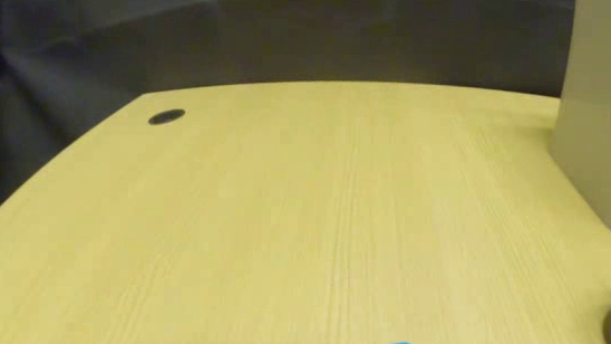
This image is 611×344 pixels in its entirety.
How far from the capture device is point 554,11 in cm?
42.1

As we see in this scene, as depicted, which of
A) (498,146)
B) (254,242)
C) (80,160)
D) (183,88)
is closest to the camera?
(254,242)

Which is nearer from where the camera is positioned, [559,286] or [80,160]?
[559,286]

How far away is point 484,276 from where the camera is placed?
0.675 feet

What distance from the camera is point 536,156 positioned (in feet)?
1.138

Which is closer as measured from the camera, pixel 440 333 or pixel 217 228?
pixel 440 333

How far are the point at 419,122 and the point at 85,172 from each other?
1.445 feet

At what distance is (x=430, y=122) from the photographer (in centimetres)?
43.6

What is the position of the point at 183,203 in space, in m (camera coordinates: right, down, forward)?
(-0.114, 0.030, 0.317)

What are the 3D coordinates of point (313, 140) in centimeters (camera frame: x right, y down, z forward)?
(0.9, -4.2, 41.0)

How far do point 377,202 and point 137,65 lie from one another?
619 millimetres

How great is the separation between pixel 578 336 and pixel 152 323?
0.894ft

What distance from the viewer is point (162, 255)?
257mm

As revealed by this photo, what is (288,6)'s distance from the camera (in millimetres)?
544

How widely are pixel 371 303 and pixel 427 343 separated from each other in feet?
0.148

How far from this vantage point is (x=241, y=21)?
0.574 m

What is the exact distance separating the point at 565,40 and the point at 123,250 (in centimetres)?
68.8

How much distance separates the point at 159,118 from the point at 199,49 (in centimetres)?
18.5

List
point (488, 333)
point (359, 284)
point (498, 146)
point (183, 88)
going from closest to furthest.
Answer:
point (488, 333) < point (359, 284) < point (498, 146) < point (183, 88)

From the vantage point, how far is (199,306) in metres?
0.210

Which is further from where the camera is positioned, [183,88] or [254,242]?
[183,88]

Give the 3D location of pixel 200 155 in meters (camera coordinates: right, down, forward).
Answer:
(-0.122, -0.023, 0.401)

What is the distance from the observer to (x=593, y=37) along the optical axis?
0.793 feet
